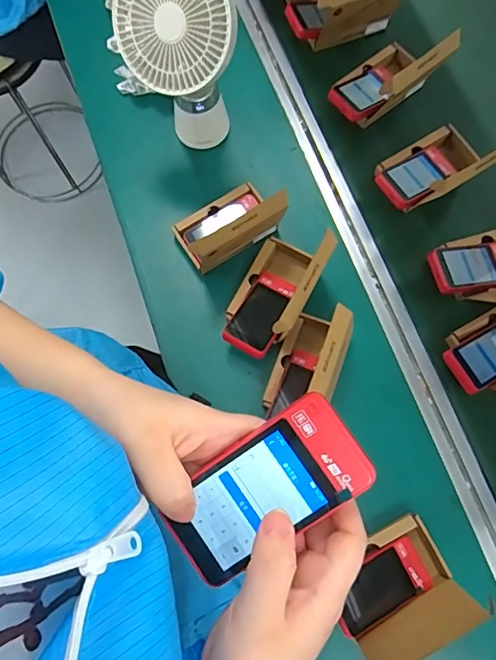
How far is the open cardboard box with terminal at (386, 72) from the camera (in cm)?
75.0
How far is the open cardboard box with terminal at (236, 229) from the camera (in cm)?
66.7
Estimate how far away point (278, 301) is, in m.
0.598
